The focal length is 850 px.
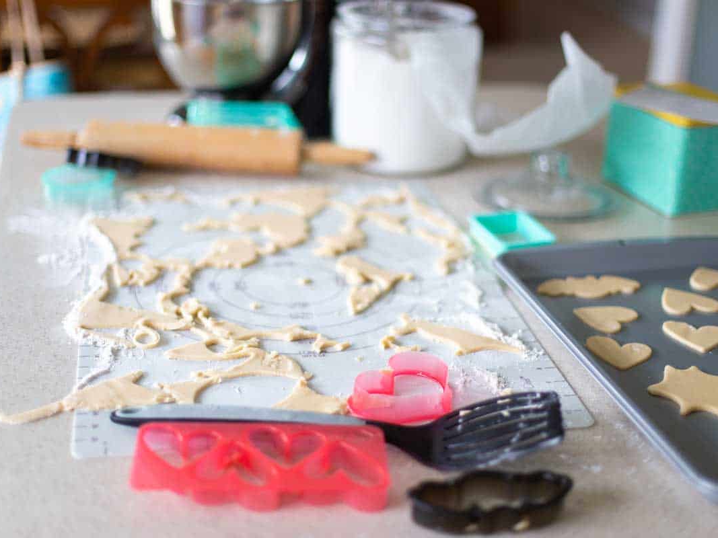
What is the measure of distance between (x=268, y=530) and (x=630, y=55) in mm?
3952

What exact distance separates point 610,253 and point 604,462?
311mm

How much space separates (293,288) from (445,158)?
0.36 meters

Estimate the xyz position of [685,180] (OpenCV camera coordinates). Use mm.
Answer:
(346, -94, 896)

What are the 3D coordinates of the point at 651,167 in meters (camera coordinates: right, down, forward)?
(0.32, -0.11, 0.93)

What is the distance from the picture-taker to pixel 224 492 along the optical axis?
0.49 meters

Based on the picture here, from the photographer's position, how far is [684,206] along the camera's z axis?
3.00 feet

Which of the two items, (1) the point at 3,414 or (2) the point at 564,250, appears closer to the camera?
(1) the point at 3,414

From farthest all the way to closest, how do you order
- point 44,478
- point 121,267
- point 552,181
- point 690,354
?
point 552,181
point 121,267
point 690,354
point 44,478

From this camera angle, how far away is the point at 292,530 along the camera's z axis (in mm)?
467

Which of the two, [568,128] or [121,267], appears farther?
[568,128]

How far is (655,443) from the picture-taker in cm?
52

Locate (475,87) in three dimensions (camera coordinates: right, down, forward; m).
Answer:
(0.14, -0.22, 1.04)

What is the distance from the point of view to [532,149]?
1.02m

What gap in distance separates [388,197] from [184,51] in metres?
0.34

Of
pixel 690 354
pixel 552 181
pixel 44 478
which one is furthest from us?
pixel 552 181

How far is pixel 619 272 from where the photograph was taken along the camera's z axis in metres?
0.79

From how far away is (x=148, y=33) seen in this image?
3341mm

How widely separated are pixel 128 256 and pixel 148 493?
1.16 ft

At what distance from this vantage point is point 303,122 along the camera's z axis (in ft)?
3.83

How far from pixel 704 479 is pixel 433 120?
614 millimetres

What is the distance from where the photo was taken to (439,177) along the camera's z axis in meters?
1.04
